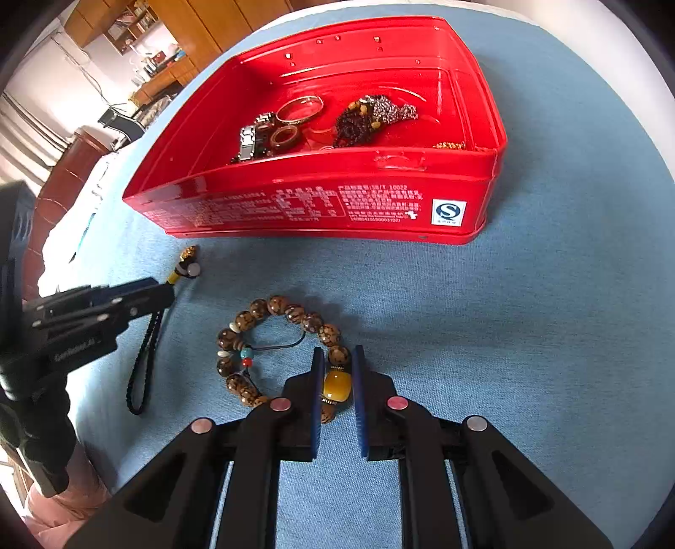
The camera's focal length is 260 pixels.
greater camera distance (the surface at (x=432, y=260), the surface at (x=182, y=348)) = The surface at (x=182, y=348).
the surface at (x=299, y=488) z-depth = 10.4 cm.
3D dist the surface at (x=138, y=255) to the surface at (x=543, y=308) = 32.3 cm.
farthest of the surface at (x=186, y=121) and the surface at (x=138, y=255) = The surface at (x=138, y=255).
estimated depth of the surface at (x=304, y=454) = 6.3 cm.
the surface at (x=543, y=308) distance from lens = 10.2 cm.
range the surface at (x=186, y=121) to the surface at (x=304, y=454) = 26.7 cm.
